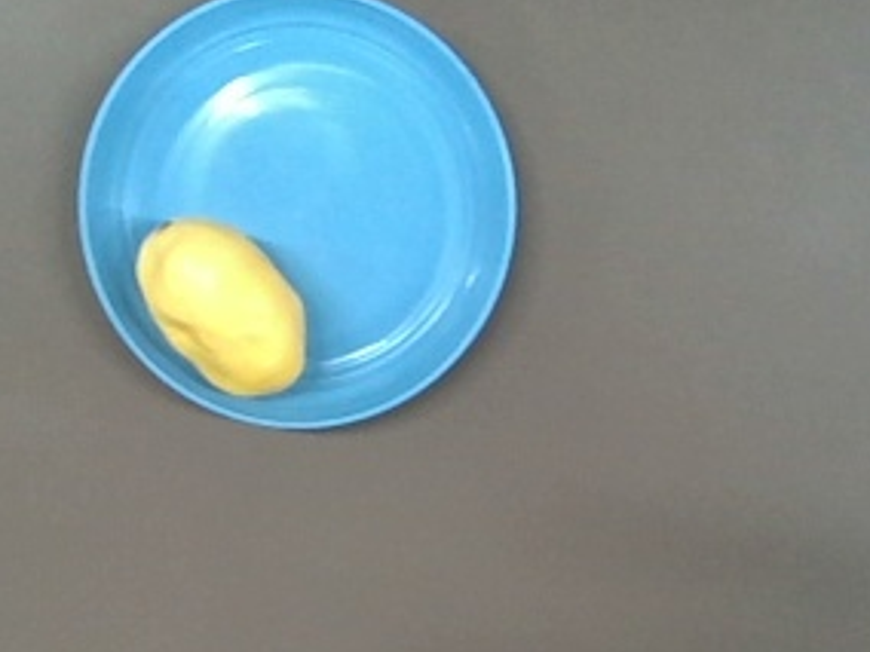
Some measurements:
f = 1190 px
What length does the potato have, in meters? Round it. Approx. 0.09 m.
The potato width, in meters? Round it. Approx. 0.06 m.
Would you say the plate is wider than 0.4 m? Nope.
